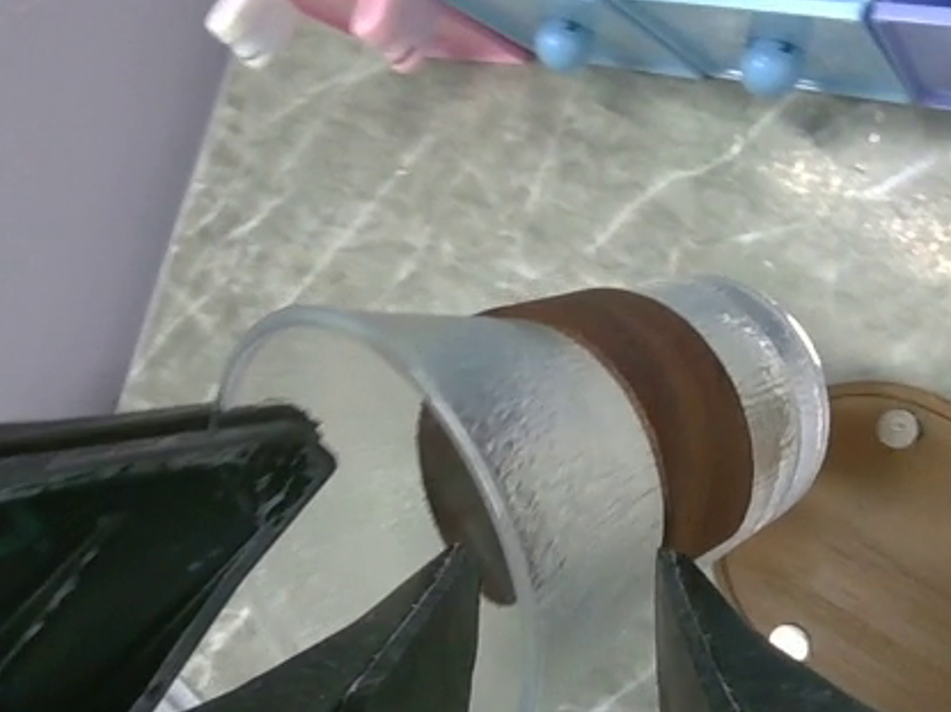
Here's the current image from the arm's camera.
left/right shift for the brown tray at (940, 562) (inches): right 4.2
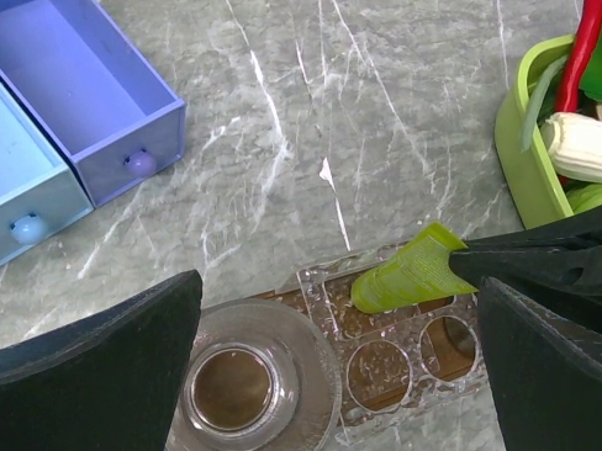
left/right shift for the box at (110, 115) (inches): left 7.1
